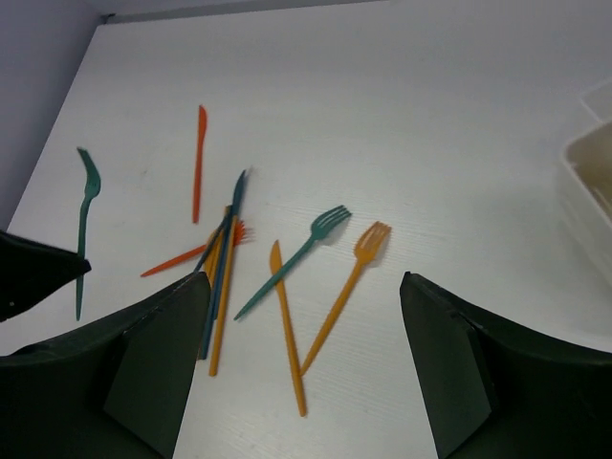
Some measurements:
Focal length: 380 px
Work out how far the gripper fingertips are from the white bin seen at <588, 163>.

~9.3 in

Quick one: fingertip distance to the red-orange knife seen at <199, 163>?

~16.5 in

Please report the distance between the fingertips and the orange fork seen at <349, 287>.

~9.7 in

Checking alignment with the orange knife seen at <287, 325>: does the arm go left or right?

Left

